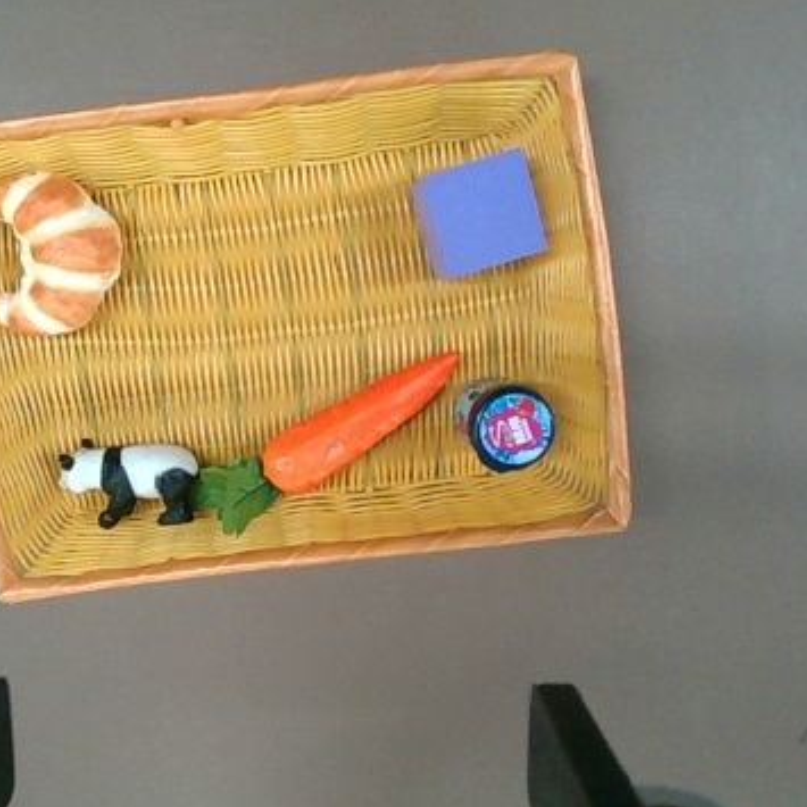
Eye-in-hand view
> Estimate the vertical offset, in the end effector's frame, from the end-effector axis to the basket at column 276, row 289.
up: 0.099 meters
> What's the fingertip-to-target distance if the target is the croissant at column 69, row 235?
0.418 meters
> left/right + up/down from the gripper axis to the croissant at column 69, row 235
left: 0.143 meters, up: 0.130 meters
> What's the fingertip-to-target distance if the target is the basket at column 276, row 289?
0.433 meters
